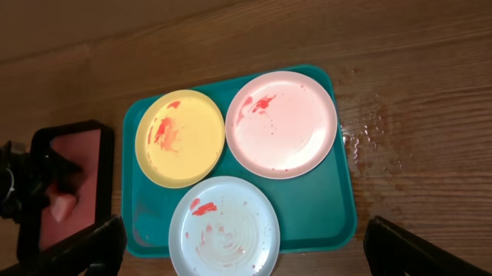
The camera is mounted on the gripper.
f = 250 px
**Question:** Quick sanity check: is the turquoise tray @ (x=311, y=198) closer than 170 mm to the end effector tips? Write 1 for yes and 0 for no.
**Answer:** 0

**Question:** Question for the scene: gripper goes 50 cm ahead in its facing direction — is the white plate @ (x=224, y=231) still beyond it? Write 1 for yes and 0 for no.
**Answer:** 0

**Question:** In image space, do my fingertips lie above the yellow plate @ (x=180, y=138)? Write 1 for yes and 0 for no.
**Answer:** 0

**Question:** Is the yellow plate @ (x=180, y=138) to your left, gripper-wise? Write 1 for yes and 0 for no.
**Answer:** 1

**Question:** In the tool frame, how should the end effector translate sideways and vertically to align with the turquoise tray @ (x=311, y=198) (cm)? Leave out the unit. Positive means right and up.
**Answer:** (10.6, -18.2)

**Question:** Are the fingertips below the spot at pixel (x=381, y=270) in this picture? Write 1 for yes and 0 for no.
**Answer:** 0

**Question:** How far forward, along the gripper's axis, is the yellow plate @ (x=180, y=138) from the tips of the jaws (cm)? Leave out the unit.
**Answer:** 36.2

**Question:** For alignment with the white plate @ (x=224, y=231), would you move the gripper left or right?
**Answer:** left

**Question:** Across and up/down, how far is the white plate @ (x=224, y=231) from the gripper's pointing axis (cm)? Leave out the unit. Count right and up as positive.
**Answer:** (-3.3, -24.1)

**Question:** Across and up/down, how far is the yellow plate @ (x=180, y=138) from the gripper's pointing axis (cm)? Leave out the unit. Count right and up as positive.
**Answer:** (-12.4, -13.0)

